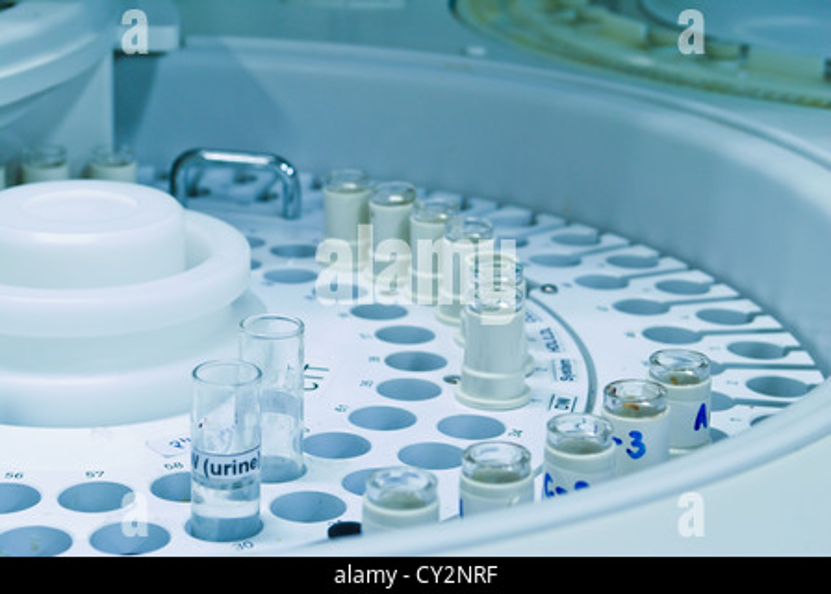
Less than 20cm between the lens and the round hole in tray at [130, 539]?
no
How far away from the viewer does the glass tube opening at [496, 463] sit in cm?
about 45.0cm
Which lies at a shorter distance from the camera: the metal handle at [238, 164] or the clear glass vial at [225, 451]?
the clear glass vial
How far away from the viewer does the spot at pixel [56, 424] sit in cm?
about 52.2cm
